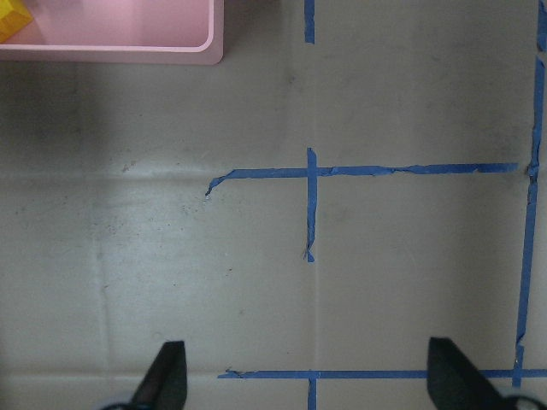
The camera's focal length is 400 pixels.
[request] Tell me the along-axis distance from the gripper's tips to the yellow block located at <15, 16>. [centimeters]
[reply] 25.1 cm
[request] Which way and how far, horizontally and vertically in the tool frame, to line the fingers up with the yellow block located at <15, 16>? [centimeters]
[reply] 27.1 cm left; 22.1 cm up
